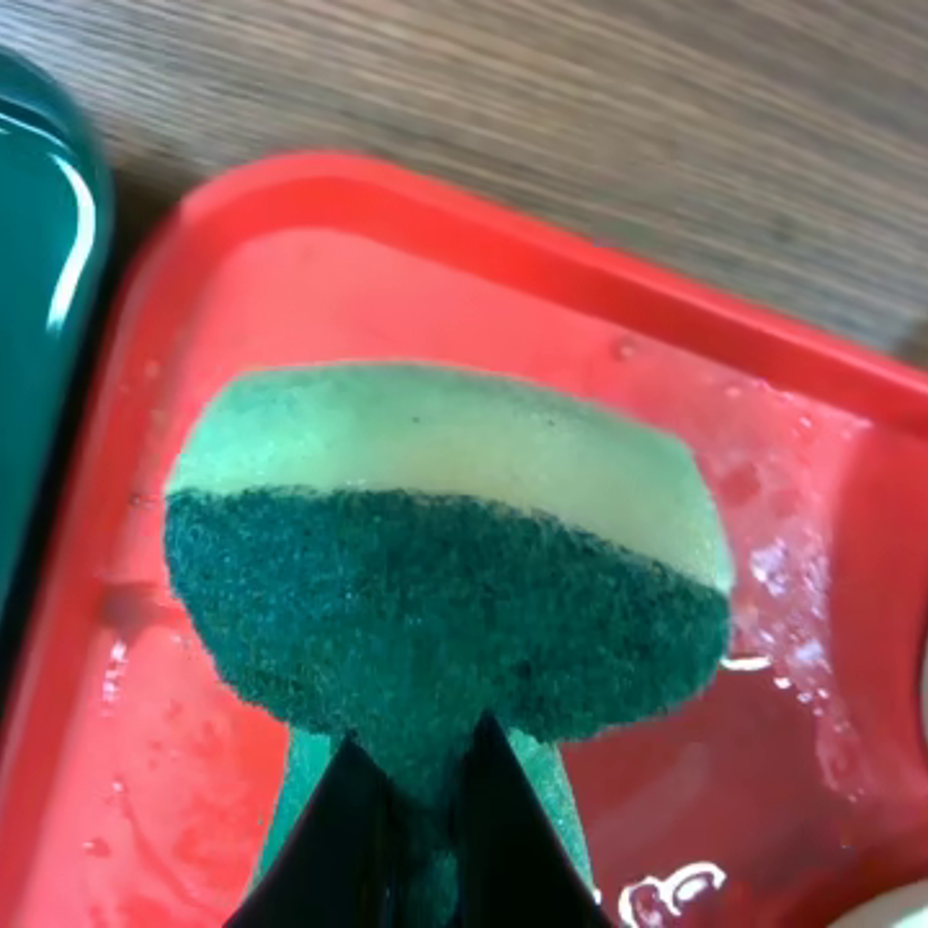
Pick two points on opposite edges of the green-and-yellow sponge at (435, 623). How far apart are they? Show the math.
True span ~ 5.2 cm
Edge pixels: (195, 625), (728, 621)
Span in pixels = sqrt((728 - 195)**2 + (625 - 621)**2) = 533 px
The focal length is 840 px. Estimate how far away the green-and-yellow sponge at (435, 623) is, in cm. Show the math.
Distance from the camera = focal length * true span / span in pixels = 840 * 5.2 / 533 = 8.2 cm
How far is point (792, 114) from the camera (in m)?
0.218
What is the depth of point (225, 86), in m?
0.190
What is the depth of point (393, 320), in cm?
20.6
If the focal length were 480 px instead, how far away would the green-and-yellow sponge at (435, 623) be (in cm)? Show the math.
Distance from the camera = focal length * true span / span in pixels = 480 * 5.2 / 533 = 4.7 cm
